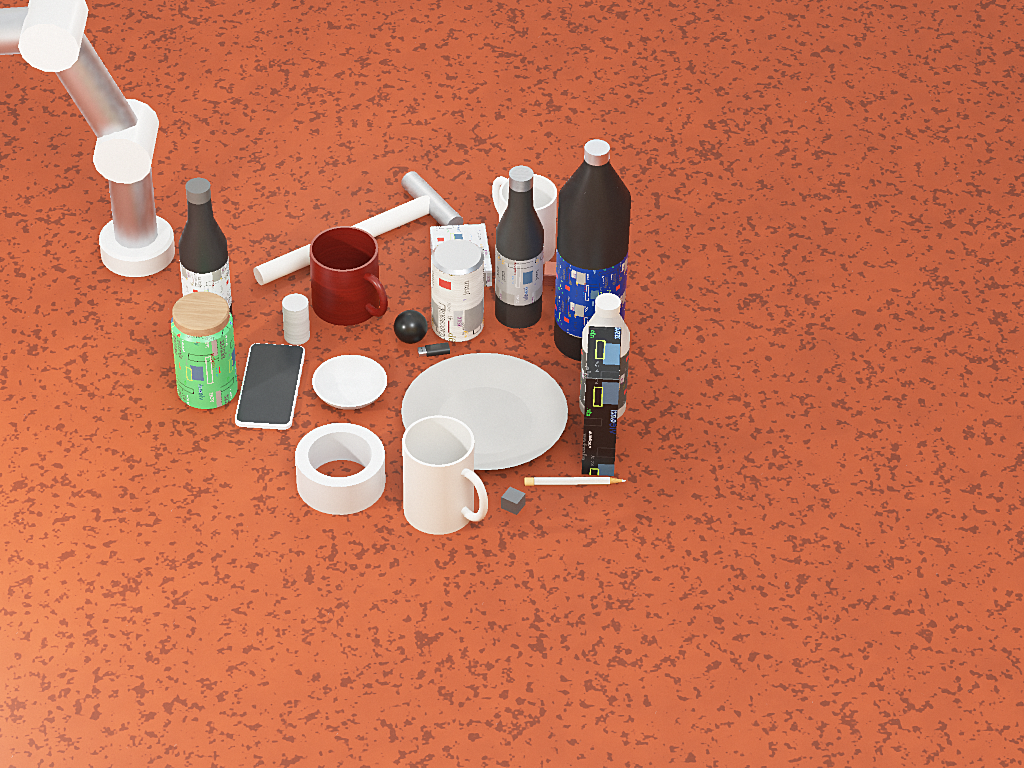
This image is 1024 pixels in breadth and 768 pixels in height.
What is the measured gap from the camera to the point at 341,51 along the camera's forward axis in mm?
3960

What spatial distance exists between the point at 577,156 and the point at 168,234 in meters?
0.575

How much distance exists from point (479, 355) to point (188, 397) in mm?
364

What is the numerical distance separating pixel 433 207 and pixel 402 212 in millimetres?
42

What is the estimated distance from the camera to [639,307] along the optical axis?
3585mm

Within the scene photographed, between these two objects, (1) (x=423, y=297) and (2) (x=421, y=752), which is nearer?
(2) (x=421, y=752)

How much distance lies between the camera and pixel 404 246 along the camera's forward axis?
366.3 centimetres

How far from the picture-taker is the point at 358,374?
347.9 cm

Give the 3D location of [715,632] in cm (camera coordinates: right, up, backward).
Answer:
(23.2, -28.4, -319.3)

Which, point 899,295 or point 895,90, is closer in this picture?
point 899,295

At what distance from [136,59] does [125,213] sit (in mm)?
453

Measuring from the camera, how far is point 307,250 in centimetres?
361.7

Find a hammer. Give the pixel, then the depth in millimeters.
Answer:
(373,225), 3656 millimeters

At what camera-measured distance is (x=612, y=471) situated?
132.37 inches

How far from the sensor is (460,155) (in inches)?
149.55

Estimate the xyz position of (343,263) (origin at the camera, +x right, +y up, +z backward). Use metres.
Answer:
(-0.216, 0.155, -3.590)

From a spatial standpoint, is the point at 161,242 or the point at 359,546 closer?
the point at 359,546

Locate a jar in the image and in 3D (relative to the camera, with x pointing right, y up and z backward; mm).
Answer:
(204,350), at (-370, 40, -3364)

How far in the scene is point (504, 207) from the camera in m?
3.586
